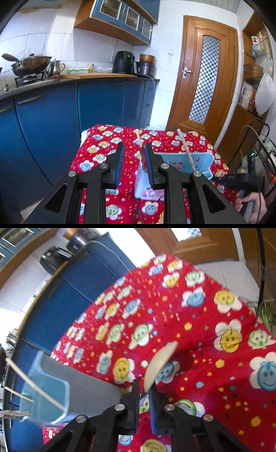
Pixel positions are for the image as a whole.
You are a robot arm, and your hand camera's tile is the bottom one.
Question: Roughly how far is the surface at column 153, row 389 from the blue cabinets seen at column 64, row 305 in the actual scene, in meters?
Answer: 0.845

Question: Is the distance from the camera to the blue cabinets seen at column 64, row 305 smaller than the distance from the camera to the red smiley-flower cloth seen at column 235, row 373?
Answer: No

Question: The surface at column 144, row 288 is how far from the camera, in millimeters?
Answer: 234

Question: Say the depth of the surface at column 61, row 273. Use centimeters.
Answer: 67.0

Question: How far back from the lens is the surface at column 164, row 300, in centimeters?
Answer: 18.2

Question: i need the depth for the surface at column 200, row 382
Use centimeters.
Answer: 10.8

